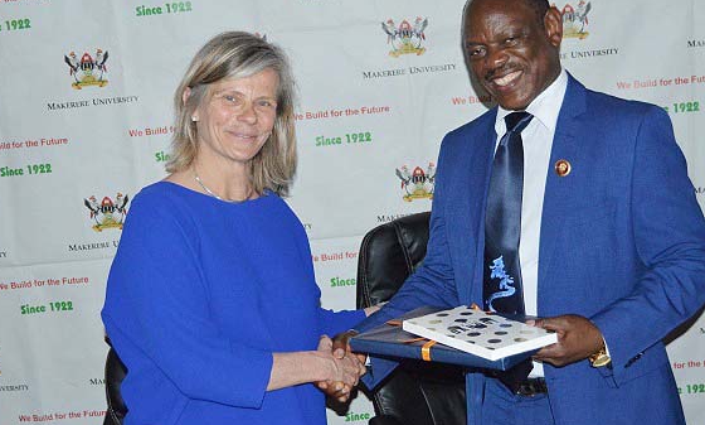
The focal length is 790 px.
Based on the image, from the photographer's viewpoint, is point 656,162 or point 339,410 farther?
point 339,410

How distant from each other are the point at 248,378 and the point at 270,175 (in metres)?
0.77

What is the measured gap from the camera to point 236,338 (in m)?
2.27

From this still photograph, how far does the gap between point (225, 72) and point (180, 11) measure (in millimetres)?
1531

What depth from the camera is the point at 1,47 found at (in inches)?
151

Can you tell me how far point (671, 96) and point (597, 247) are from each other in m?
1.83

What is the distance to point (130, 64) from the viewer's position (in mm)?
3778

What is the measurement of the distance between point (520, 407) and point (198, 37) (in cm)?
236

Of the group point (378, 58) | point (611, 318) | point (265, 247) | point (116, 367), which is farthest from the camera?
point (378, 58)

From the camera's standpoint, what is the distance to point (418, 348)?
2070mm

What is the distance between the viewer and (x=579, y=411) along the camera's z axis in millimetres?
2178

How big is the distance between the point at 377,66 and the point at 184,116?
1.47 meters

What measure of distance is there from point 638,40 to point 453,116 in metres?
0.92

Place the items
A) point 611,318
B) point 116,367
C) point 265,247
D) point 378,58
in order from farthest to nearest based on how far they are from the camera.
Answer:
1. point 378,58
2. point 116,367
3. point 265,247
4. point 611,318

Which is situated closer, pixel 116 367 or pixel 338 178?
pixel 116 367

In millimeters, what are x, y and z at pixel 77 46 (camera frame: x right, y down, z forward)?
(-1330, -804, 3789)

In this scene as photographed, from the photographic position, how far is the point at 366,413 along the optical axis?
403 centimetres

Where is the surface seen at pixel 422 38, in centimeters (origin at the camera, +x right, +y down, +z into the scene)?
(33, -82, 370)

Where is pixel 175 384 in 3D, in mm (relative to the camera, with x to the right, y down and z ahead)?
(-499, 482, 2222)

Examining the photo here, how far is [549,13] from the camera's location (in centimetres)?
238

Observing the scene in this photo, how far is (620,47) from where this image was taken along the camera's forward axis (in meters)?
3.66

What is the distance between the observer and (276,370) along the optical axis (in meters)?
2.26
